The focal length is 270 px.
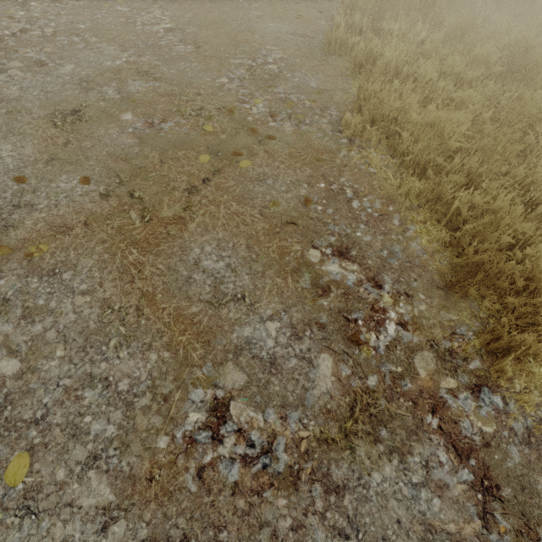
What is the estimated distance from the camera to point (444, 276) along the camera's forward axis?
8.00ft

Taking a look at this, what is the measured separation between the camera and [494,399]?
6.26ft

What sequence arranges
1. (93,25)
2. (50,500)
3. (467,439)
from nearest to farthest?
(50,500) < (467,439) < (93,25)

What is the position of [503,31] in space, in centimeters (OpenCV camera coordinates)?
(418, -430, 487)

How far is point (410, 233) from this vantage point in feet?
8.80

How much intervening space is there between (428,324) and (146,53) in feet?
17.4

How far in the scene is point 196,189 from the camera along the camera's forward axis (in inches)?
107

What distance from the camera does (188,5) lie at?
5422 mm

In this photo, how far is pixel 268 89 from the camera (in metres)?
3.94

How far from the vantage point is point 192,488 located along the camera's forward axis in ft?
4.88

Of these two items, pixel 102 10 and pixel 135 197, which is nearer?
pixel 135 197

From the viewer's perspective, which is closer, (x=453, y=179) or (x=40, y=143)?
(x=453, y=179)

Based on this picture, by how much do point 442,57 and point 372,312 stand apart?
5.01 metres

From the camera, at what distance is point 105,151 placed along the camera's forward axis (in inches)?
113

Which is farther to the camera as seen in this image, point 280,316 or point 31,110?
point 31,110

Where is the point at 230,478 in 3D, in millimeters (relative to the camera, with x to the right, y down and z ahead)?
(-226, 1170, 1525)

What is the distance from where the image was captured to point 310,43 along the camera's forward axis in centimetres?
501

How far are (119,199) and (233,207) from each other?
1056mm

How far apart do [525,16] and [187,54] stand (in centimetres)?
704

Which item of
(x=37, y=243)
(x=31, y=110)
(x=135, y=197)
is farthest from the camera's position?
(x=31, y=110)

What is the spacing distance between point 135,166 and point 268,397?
8.43ft

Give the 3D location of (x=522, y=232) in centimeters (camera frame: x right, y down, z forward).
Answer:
(224, -34, 242)

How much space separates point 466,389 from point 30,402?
284 centimetres
